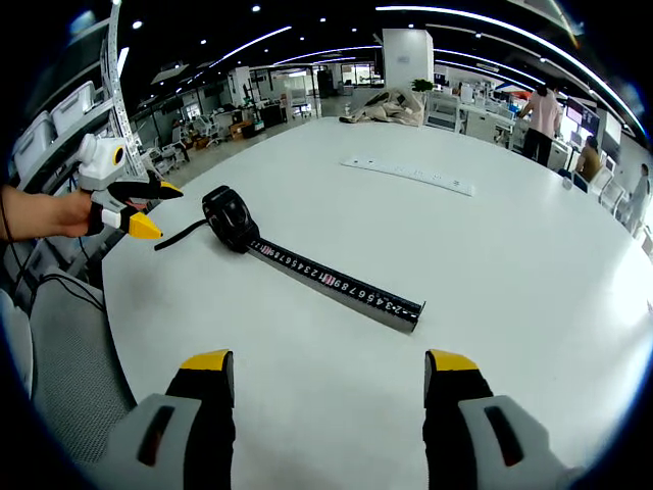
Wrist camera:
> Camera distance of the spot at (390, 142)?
57.9 cm
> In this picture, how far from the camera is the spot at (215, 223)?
27.3 cm
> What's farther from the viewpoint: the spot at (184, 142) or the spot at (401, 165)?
The spot at (184, 142)
